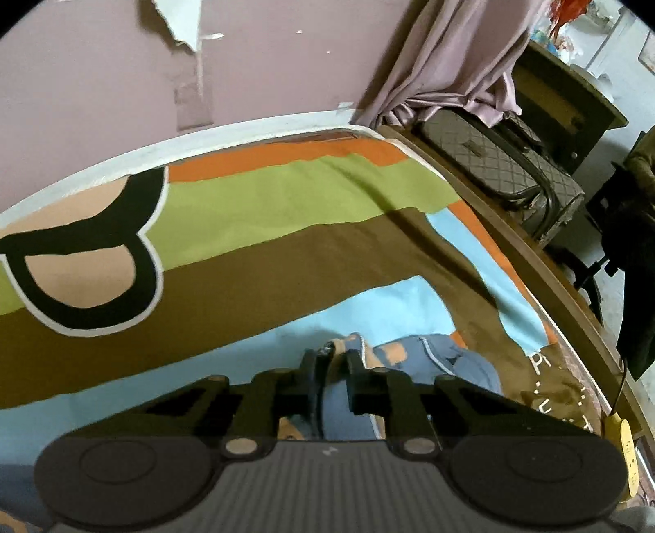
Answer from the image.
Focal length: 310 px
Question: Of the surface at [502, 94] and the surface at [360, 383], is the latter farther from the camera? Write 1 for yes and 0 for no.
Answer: 0

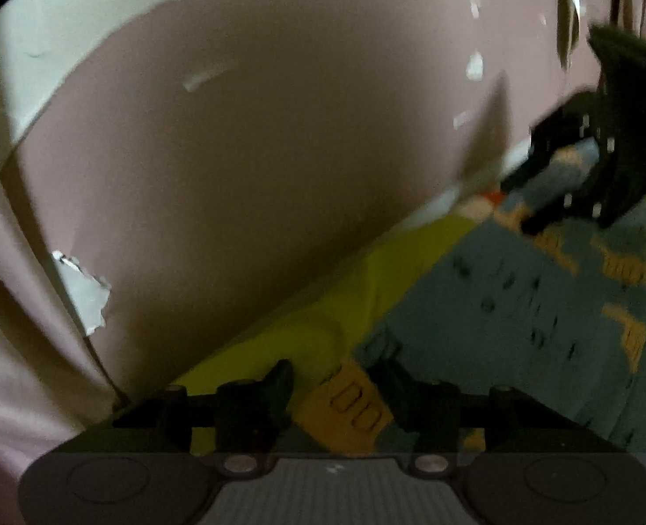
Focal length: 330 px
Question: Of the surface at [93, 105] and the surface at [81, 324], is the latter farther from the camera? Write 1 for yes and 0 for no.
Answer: 1

